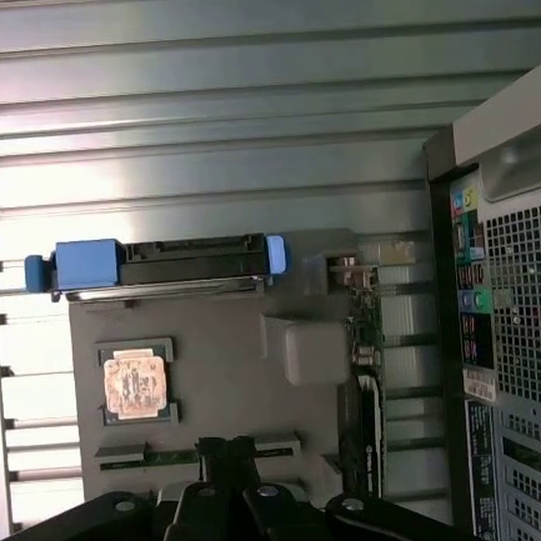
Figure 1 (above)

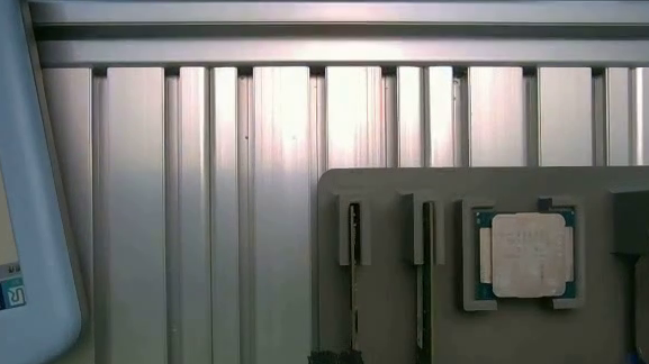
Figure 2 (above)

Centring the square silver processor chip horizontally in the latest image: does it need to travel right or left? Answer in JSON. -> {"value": "left"}
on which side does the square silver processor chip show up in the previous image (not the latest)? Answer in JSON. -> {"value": "left"}
